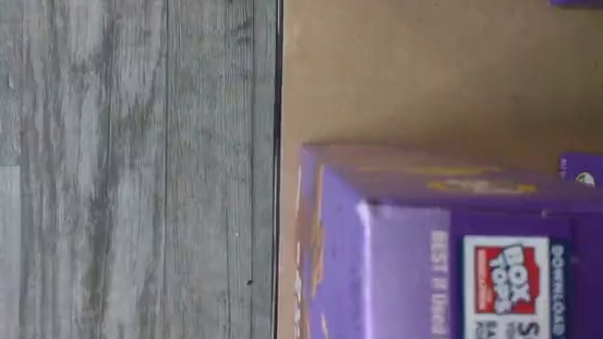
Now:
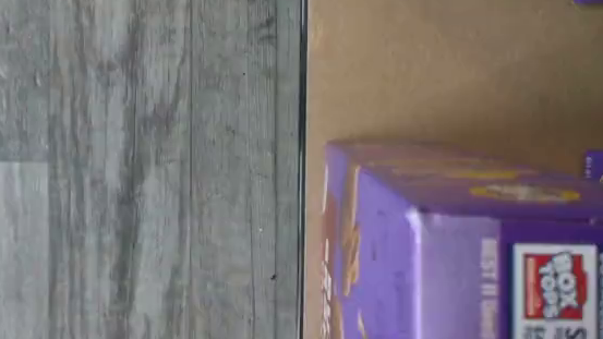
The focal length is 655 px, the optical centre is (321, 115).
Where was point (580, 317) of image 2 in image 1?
[533, 312]
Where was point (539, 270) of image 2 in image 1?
[490, 263]
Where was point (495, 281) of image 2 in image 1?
[446, 275]
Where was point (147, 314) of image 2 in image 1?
[121, 321]
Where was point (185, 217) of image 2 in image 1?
[161, 222]
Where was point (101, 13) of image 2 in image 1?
[76, 15]
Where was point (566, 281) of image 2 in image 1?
[518, 274]
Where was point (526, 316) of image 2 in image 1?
[477, 311]
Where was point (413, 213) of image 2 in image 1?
[362, 205]
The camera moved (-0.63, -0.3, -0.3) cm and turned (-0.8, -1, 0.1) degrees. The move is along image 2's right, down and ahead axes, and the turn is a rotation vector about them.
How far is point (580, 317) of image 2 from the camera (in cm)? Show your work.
In image 1: (533, 312)
Lens distortion: small
Corrected for the turn = (533, 312) rotated by (0.8, 1, -0.1) degrees = (545, 303)
Disparity in x = 545 - 580 = -35 px
Pixels from centre = 545 - 321 = 224 px
Depth = (focal length * move right - pixels from centre * move ahead) / disparity = (655 * (-0.63) - 224 * (-0.3)) / (-35) = (-412.65 - (-67.2)) / (-35) = -345.45 / (-35) = 9.9 cm
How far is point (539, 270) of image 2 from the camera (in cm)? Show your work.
In image 1: (490, 263)
Lens distortion: small
Corrected for the turn = (490, 263) rotated by (0.8, 1, -0.1) degrees = (502, 254)
Disparity in x = 502 - 539 = -37 px
Pixels from centre = 502 - 321 = 181 px
Depth = (focal length * move right - pixels from centre * move ahead) / disparity = (655 * (-0.63) - 181 * (-0.3)) / (-37) = (-412.65 - (-54.3)) / (-37) = -358.35 / (-37) = 9.7 cm
